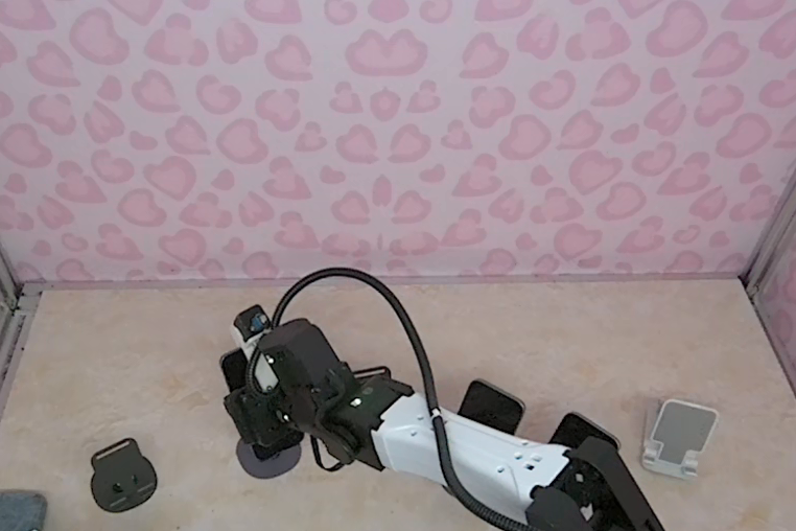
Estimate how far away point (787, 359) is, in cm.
119.3
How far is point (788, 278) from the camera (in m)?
1.207
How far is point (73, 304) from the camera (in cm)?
120.7
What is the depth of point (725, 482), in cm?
101.2
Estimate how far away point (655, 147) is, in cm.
109.1
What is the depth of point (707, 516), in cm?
97.7
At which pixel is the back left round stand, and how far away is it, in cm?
(279, 463), 100.7 cm
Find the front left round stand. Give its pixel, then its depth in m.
(121, 480), 0.961 m
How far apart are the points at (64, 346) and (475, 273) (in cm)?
64.8
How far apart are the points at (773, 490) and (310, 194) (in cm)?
73.8
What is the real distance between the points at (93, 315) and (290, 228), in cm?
33.0
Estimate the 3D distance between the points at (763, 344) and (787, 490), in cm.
25.1
